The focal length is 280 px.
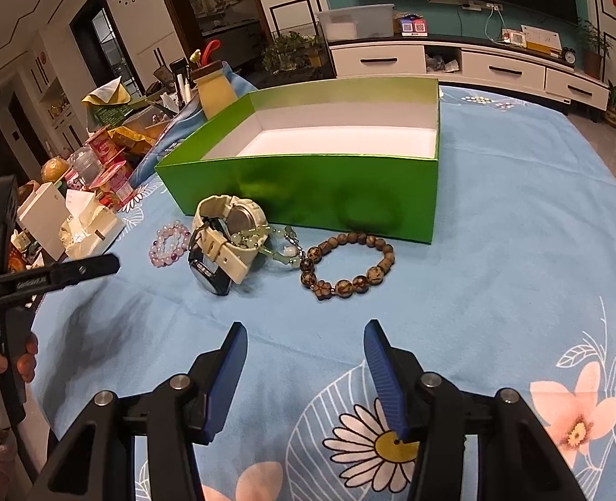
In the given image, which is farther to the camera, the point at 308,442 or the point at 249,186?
the point at 249,186

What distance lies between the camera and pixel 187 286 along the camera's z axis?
230 mm

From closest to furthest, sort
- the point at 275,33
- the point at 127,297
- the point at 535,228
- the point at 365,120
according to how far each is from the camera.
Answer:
1. the point at 535,228
2. the point at 127,297
3. the point at 365,120
4. the point at 275,33

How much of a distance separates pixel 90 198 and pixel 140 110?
1.291 ft

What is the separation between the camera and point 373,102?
1.034ft

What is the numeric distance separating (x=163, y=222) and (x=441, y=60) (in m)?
1.865

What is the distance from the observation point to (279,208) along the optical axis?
0.773ft

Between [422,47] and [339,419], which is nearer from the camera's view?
[339,419]

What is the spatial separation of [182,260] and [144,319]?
0.230 feet

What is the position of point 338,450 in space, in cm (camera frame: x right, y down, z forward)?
(1.6, 10.7, 12.0)

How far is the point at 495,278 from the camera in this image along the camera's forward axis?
0.164 meters

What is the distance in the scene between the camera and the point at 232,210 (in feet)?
0.756

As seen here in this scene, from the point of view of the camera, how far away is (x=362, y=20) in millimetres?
1254

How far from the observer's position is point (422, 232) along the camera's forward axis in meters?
0.193

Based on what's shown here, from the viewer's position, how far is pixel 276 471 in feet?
0.386

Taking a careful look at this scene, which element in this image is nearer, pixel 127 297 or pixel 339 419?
pixel 339 419

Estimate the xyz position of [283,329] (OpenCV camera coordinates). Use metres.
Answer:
(-0.016, 0.053, 0.183)

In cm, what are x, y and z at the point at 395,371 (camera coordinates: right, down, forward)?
(2.9, 4.0, 8.2)

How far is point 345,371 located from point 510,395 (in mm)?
104

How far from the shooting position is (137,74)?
2.191 meters

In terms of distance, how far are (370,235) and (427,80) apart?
0.215 metres

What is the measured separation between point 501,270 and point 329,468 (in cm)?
17.3

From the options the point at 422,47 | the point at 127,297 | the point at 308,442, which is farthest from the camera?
the point at 422,47
